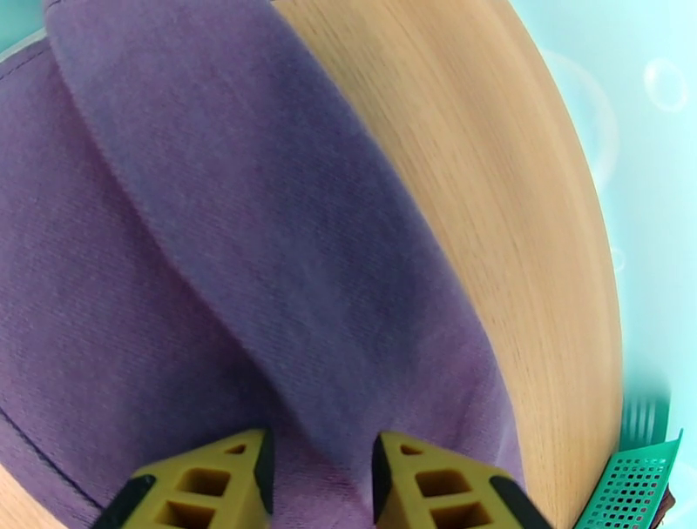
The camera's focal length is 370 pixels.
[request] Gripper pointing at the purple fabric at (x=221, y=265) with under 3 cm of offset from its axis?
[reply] No.
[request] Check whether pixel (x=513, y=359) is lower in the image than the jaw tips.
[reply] No.
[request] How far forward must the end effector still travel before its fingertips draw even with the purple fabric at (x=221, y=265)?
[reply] 24 mm.
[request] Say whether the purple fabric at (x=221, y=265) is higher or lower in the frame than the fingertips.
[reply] Higher.
